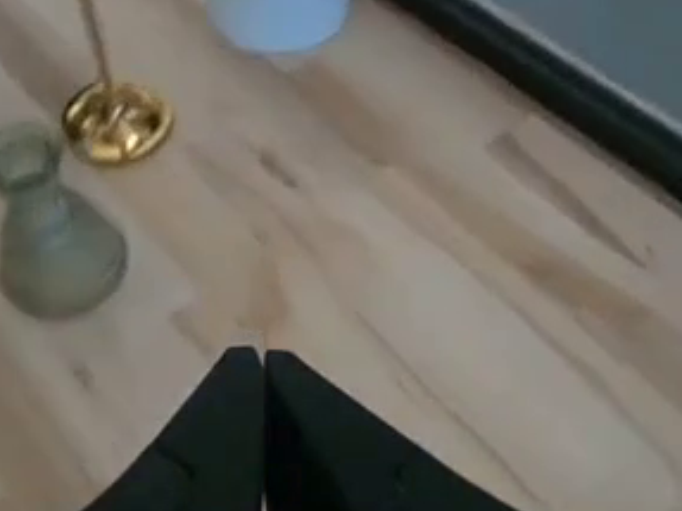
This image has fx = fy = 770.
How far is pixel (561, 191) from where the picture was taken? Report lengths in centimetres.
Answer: 44.6 centimetres
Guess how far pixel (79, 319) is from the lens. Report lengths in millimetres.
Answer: 380 millimetres
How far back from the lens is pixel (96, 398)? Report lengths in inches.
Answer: 14.1 inches
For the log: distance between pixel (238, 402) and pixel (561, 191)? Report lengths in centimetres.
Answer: 38.7 centimetres
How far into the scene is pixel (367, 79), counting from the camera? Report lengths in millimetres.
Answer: 483 millimetres
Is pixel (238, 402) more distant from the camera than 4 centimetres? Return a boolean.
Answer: true
